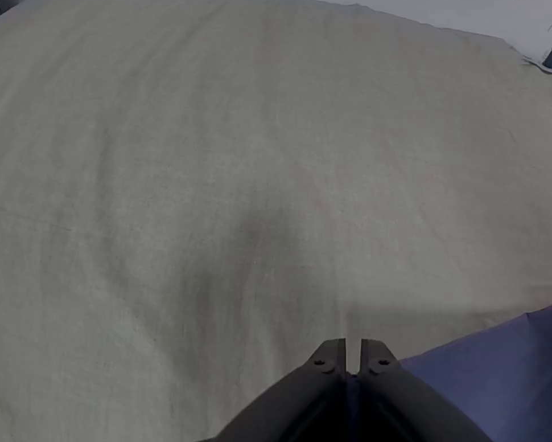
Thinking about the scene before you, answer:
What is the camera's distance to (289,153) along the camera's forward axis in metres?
0.32

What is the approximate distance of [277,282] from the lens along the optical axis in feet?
0.82

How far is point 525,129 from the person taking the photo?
1.324 feet

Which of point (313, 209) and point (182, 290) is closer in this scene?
point (182, 290)

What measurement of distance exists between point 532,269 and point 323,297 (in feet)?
0.75

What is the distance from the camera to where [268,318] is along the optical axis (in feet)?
0.77

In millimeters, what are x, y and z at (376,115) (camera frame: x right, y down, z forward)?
(122, -132, 375)

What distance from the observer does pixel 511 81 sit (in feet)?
1.68

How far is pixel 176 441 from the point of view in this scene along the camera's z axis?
183mm

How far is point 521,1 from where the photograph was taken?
0.57m

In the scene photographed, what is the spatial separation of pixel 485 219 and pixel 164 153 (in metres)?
0.34

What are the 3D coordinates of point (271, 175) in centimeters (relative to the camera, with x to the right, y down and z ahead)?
(-0.5, -4.3, 30.5)

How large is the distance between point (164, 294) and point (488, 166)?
0.39m

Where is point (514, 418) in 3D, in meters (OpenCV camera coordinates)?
(0.165, 0.154, 0.164)

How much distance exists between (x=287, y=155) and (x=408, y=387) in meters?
0.27

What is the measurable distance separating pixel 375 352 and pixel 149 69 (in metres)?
0.44

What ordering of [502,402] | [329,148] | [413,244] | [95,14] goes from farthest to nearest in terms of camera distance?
[95,14] > [329,148] > [413,244] > [502,402]

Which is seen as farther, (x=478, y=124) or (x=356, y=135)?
(x=478, y=124)

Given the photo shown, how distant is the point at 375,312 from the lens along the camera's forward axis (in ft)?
0.78

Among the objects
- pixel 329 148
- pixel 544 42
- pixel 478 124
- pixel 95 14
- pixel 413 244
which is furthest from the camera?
pixel 544 42

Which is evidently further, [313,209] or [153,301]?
[313,209]

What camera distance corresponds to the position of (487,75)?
507 mm

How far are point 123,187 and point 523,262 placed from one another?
40.6cm
